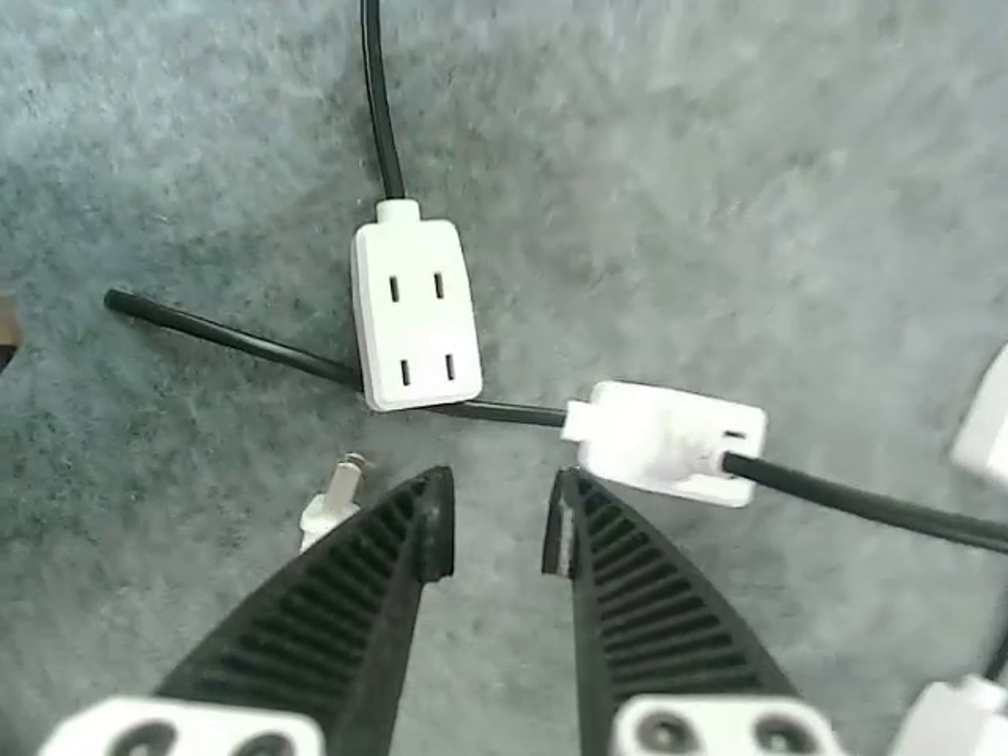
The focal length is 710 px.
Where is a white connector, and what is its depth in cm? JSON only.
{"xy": [418, 345], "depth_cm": 18.6}
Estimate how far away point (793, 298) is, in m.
0.23
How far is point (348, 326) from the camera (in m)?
0.20
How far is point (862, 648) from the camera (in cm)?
23.4
